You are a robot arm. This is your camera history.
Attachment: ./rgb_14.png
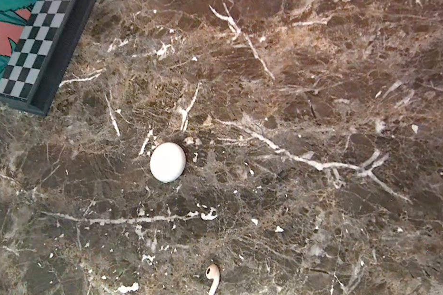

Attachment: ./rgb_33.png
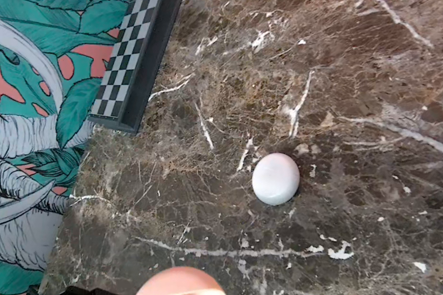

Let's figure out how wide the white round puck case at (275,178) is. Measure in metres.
0.050 metres
